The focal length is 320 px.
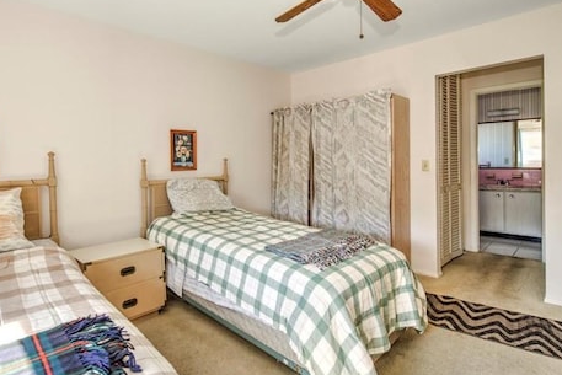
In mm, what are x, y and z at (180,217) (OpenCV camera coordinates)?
(-981, 277, 2966)

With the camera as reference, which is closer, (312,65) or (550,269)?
(550,269)

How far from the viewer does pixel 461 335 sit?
2.47 meters

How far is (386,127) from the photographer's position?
3281 mm

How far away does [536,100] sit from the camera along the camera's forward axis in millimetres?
5043

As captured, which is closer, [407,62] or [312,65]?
[407,62]

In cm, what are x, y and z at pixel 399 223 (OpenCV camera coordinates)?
(119, 35, 345)

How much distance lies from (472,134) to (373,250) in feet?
10.4

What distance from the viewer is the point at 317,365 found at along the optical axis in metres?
1.62

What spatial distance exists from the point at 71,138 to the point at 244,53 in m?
2.07

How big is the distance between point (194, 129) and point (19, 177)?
1.69 m

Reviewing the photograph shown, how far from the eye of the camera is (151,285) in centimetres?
252

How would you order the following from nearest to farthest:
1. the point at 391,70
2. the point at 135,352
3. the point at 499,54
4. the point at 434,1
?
the point at 135,352 → the point at 434,1 → the point at 499,54 → the point at 391,70

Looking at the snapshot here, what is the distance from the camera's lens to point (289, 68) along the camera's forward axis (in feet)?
14.0

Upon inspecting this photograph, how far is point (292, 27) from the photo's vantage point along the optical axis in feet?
9.55

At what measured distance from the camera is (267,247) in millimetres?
2128

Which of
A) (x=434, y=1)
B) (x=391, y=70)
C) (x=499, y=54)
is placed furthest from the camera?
(x=391, y=70)

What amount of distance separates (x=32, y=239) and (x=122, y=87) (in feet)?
4.89

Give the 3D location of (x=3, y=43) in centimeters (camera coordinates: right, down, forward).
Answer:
(-208, -107, 208)

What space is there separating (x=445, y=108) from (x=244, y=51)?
7.85 feet

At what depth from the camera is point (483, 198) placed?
5.53 m

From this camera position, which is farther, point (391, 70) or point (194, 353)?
point (391, 70)

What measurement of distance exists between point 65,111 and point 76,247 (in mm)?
1163
